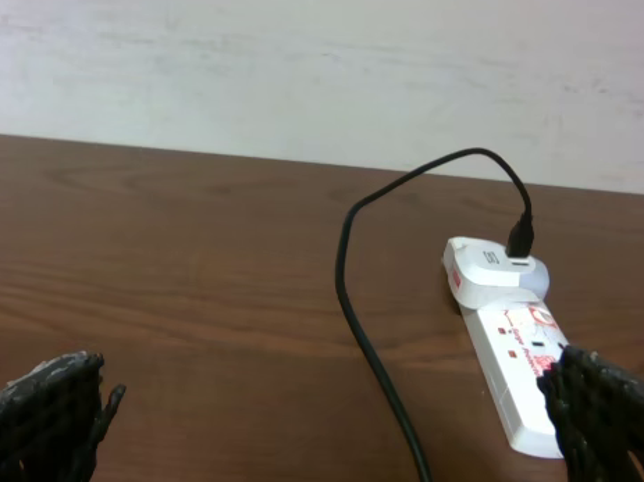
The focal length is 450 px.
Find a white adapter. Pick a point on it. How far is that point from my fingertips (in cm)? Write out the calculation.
Where the fingertips would meet: at (314, 395), depth ≈ 9.5 cm
White adapter: at (497, 282), depth ≈ 32.9 cm
Forward = object depth − fingertip depth = 32.9 − 9.5 = 23.4 cm
Right of the fingertips ≈ 13.3 cm
Down from the fingertips ≈ 0.4 cm
Distance = √(forward² + right² + down²) = √(23.4² + 13.3² + 0.4²) = 26.9 cm
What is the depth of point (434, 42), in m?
0.52
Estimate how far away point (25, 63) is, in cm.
55.7
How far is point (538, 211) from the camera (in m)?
0.54
